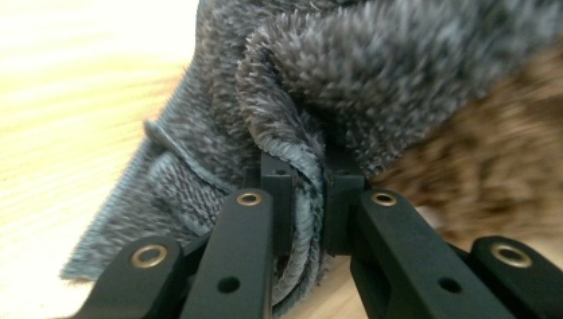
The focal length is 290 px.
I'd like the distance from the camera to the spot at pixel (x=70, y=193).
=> 11.7 cm
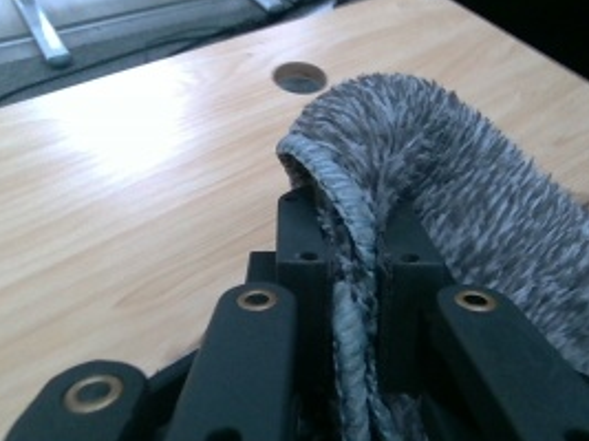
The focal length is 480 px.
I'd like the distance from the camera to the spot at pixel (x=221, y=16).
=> 169.0 cm
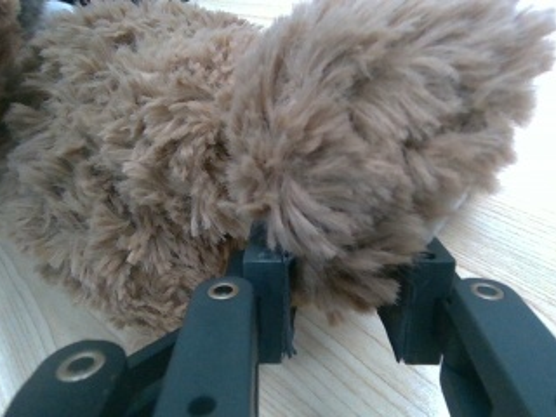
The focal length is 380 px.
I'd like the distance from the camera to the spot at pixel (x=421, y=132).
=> 7.4 cm
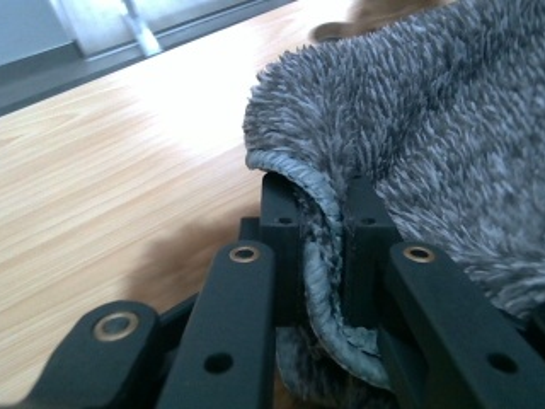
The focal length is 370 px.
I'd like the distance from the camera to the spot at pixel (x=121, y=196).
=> 27.6 cm
